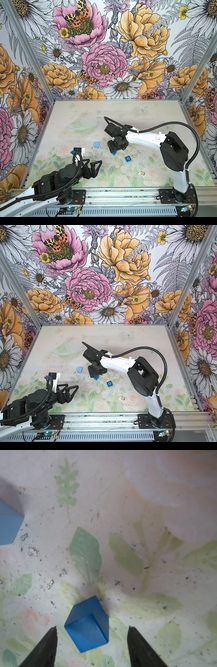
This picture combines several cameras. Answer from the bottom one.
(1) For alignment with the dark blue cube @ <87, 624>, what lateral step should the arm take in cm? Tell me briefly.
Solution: Roughly 0.3 centimetres to the left.
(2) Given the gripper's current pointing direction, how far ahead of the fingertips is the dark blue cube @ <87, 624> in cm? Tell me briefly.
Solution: 0.9 centimetres more.
